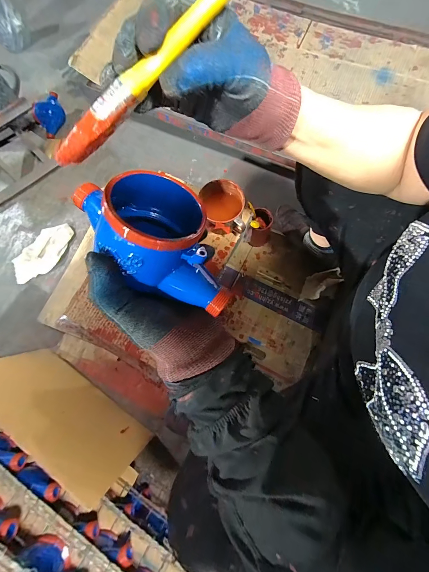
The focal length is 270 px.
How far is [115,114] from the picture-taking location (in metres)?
0.164

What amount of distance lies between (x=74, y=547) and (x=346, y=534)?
43.7 cm

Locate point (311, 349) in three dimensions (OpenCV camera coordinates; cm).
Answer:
(27.0, 16.7, 73.0)

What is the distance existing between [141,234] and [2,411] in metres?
0.589

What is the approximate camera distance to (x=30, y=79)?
1060mm

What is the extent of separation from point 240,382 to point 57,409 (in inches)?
22.69

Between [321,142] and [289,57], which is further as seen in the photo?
[289,57]

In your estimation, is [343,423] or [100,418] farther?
[100,418]

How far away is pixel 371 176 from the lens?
0.979 feet

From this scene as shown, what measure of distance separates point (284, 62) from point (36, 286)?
1138 mm

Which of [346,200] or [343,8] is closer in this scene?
[346,200]

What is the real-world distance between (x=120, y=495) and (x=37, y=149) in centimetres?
106.7

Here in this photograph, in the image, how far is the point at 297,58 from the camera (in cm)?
86.0

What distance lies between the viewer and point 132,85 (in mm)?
158

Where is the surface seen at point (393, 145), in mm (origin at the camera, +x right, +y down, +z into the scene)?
(205, -160, 271)

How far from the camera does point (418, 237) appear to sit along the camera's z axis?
0.663 ft

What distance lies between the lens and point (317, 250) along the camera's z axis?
67.9cm

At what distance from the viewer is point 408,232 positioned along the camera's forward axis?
21.7 cm

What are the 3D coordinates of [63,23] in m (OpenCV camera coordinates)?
(-0.680, -1.194, 1.129)

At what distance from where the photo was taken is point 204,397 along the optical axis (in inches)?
9.04

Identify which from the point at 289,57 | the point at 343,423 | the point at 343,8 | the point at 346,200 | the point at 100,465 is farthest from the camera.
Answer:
the point at 343,8

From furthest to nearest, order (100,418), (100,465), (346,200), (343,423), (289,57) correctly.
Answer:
(289,57) > (100,418) > (100,465) > (346,200) > (343,423)

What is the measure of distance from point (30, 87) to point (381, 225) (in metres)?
1.430
